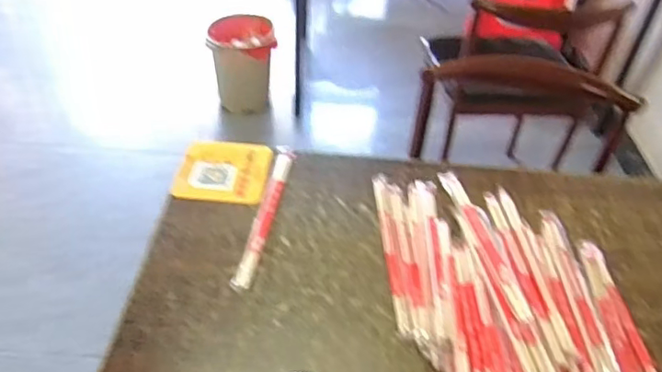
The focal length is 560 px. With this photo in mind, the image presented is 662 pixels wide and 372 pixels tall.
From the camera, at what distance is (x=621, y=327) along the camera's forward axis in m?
0.51

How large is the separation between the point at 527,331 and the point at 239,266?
266 mm

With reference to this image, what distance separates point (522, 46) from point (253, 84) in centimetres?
105.4

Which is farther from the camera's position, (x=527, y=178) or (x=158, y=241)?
(x=527, y=178)

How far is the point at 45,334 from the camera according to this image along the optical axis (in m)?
1.39

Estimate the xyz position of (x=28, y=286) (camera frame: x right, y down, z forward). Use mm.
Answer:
(-823, 274, 1527)

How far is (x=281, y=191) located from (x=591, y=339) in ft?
1.12

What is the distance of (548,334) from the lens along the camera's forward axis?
462mm

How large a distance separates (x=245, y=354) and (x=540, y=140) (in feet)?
5.43

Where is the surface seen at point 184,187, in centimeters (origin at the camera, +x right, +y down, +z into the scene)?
(-16.5, 0.2, 63.0)

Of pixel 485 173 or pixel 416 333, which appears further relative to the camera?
pixel 485 173

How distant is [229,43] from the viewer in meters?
2.03

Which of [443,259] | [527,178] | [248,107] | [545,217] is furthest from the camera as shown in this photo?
[248,107]

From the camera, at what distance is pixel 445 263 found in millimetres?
544

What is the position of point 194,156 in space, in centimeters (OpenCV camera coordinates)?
(-16.5, -3.6, 67.8)

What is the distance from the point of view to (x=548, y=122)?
185.2 centimetres

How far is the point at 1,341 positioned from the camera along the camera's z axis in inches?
53.94

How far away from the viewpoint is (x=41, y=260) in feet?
5.30

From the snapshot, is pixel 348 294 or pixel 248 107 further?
pixel 248 107

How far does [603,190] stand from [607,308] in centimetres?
20.0

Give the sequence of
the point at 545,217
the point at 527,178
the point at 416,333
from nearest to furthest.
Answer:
the point at 416,333
the point at 545,217
the point at 527,178

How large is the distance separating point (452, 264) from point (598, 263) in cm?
15.3

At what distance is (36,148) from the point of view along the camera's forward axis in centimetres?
198.9
